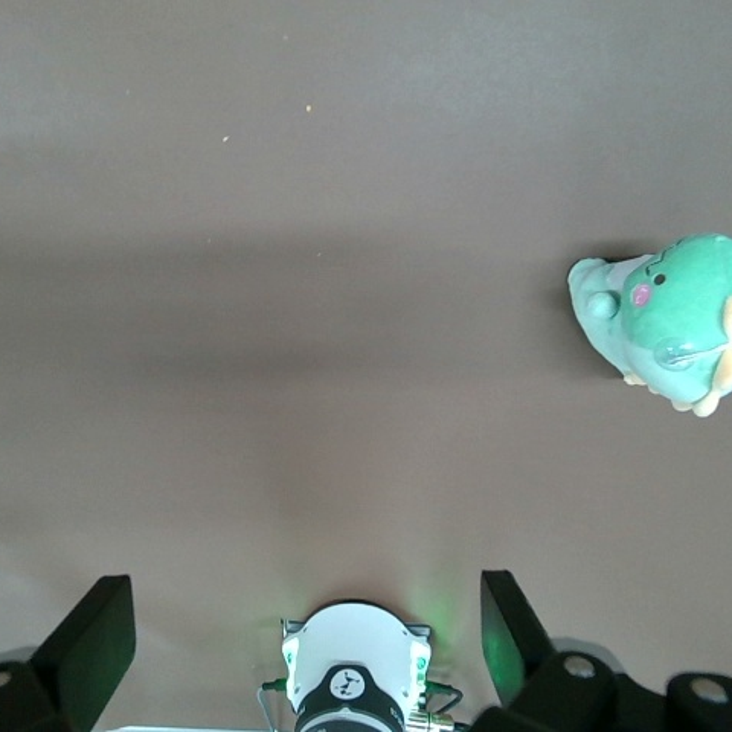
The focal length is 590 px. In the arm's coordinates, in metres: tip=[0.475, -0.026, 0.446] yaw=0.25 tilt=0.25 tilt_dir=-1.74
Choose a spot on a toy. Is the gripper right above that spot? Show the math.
Toy: at (683, 316)
Going straight down, the gripper lands at: (378, 274)
Error right in the image ~ 0.220 m
Error up in the image ~ 0.004 m
Image right, in the arm's axes = (cos(yaw), sin(yaw)) = (cos(0.25), sin(0.25)) = (0.969, 0.247)
Image up, in the arm's axes = (-sin(yaw), cos(yaw)) = (-0.247, 0.969)
Move = error right * image right + error up * image up = 0.220 * (0.969, 0.247) + 0.004 * (-0.247, 0.969) = (0.212, 0.058) m
New position = tip + move = (0.475, -0.026) + (0.212, 0.058) = (0.687, 0.032) m
Length of the move = sqrt(0.212**2 + 0.058**2) = 0.220 m
Lined up (within 0.02 m)? 0.220 >= 0.02, so no
